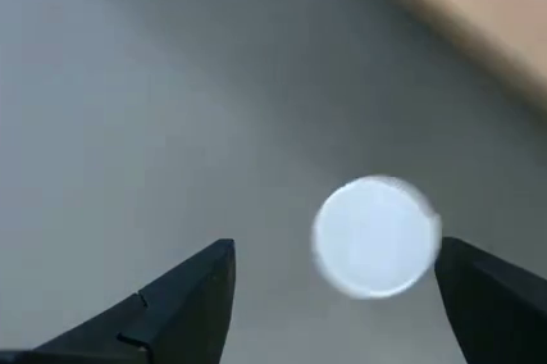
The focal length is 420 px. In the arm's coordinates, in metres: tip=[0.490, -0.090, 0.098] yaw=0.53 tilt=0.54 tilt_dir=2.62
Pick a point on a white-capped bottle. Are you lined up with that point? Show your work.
White-capped bottle: pixel (375, 236)
Going straight down, the gripper lands at: (344, 261)
Offset right in the picture ≈ 0.011 m
Offset up in the picture ≈ 0.006 m
Picture right, in the arm's axes = (cos(yaw), sin(yaw)) = (cos(0.53), sin(0.53)) = (0.863, 0.506)
Picture up, in the arm's axes = (-sin(yaw), cos(yaw)) = (-0.506, 0.863)
Move = offset right * picture right + offset up * picture up = 0.011 * (0.863, 0.506) + 0.006 * (-0.506, 0.863) = (0.006, 0.011) m
Target = tip + move = (0.490, -0.090) + (0.006, 0.011) = (0.496, -0.079) m
Length of the move = sqrt(0.006^2 + 0.011^2) = 0.013 m
Lined up (within 0.02 m)? 0.013 < 0.02, so yes
